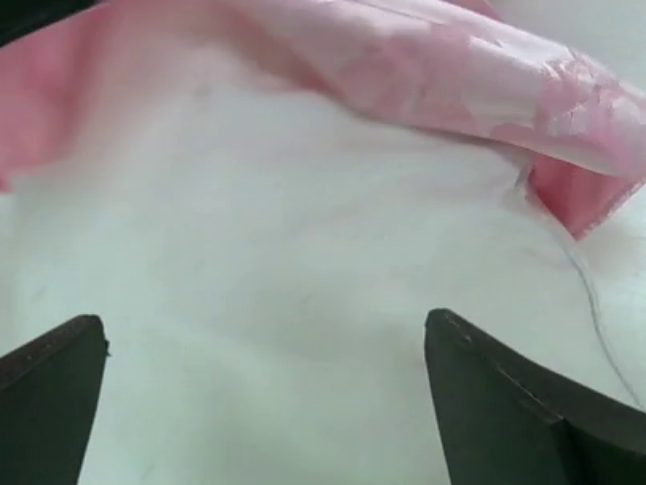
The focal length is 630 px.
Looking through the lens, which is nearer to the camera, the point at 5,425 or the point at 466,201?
the point at 5,425

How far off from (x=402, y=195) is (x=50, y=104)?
0.154 metres

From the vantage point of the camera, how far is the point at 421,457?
0.190 metres

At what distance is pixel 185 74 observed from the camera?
23.3 cm

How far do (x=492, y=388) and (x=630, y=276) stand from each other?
26.9 cm

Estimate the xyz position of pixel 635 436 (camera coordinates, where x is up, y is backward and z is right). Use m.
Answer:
(-0.024, -0.078, 0.038)

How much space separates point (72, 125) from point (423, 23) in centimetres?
15.7

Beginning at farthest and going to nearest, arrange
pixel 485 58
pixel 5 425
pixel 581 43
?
pixel 581 43, pixel 485 58, pixel 5 425

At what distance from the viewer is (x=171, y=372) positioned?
0.725 ft

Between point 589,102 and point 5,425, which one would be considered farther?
point 589,102

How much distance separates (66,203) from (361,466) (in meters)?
0.167

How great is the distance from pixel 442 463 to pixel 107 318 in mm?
136

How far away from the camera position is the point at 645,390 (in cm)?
32.8

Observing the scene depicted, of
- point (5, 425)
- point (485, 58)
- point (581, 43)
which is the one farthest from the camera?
point (581, 43)

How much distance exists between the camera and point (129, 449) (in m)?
0.235

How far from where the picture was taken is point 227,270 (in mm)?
214

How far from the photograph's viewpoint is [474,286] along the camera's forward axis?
20.9 centimetres

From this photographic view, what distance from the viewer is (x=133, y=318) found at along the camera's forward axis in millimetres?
234

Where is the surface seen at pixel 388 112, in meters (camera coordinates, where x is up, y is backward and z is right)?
(0.042, -0.204, 0.021)

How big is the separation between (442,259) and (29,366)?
137 millimetres

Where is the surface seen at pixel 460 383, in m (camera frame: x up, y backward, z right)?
(-0.027, -0.122, 0.026)

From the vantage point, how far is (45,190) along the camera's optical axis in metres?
0.276
